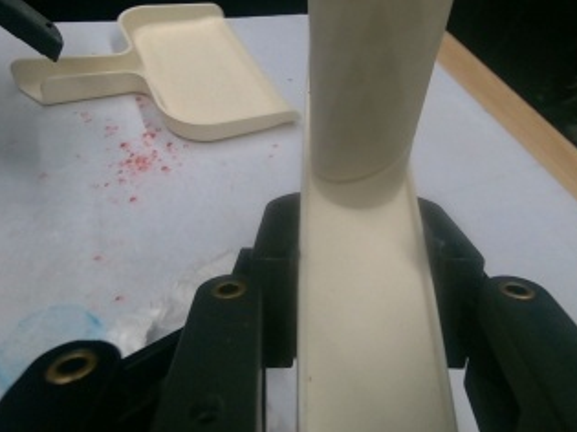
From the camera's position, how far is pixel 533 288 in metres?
0.069

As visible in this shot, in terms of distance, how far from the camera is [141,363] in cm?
6.7

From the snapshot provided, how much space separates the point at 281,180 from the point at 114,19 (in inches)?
10.35

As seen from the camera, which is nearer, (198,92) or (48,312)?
(48,312)

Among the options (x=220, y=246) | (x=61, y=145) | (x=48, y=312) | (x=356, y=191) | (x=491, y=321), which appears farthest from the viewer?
(x=61, y=145)

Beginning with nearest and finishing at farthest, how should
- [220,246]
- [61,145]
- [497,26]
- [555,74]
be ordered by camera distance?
[220,246], [61,145], [497,26], [555,74]

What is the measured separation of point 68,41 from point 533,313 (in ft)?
1.325

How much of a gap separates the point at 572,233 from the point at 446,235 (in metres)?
0.287

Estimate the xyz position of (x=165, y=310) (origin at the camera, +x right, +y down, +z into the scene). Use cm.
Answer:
(-6.5, 5.1, 21.9)

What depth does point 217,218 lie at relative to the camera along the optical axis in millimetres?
260

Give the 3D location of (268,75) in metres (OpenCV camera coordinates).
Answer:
(-0.018, -0.128, 0.365)

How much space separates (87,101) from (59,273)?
0.148 meters

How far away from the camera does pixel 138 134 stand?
11.66 inches

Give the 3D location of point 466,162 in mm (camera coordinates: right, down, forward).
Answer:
(153, -47, 332)

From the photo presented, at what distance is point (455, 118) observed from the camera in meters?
0.370

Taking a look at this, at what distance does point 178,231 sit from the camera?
0.822 ft

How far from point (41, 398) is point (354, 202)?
2.72 inches

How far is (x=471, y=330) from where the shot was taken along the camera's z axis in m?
0.075

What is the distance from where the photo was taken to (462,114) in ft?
1.229

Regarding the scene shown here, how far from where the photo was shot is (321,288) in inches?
3.20

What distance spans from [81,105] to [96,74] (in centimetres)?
2.7

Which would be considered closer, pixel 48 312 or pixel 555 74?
pixel 48 312

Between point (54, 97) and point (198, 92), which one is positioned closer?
point (54, 97)
